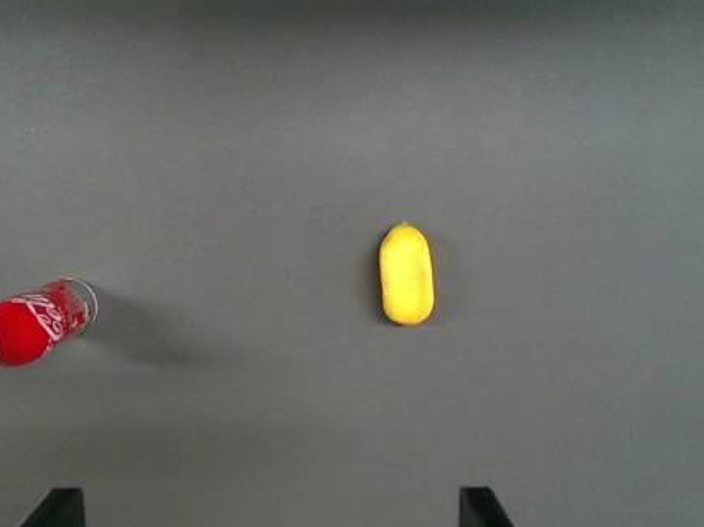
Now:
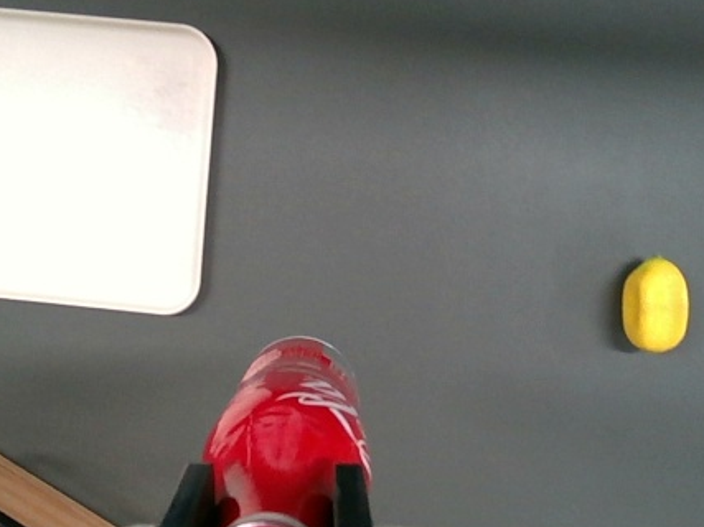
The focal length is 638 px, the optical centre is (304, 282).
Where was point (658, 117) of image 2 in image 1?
[396, 75]
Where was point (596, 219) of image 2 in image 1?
[344, 189]
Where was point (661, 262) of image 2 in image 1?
[404, 229]
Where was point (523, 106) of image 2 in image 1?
[251, 77]
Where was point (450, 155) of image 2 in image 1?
[182, 137]
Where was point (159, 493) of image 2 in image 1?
out of view
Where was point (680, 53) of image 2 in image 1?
[409, 5]
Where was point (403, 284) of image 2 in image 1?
[152, 276]
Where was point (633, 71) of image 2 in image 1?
[363, 29]
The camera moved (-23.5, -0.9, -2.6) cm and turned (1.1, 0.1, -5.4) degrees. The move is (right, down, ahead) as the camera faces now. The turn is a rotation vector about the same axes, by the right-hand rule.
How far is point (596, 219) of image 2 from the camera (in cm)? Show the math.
In image 1: (344, 189)
Lens distortion: small
With the camera's turn undone = (344, 189) rotated by (-1.1, -0.1, 5.4) degrees = (351, 206)
Disparity in x = 351 − 596 = -245 px
Pixels from centre = 351 − 304 = 47 px
Depth = (focal length × move right − pixels from centre × move ahead) ÷ disparity = (638 × (-23.5) − 47 × (-2.6)) ÷ (-245) = (-14993 − (-122.2)) ÷ (-245) = -14870.8 ÷ (-245) = 60.7 cm
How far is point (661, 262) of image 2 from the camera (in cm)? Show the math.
In image 1: (404, 229)
Lens distortion: small
With the camera's turn undone = (404, 229) rotated by (-1.1, -0.1, 5.4) degrees = (407, 251)
Disparity in x = 407 − 661 = -254 px
Pixels from centre = 407 − 304 = 103 px
Depth = (focal length × move right − pixels from centre × move ahead) ÷ disparity = (638 × (-23.5) − 103 × (-2.6)) ÷ (-254) = (-14993 − (-267.8)) ÷ (-254) = -14725.2 ÷ (-254) = 58.0 cm
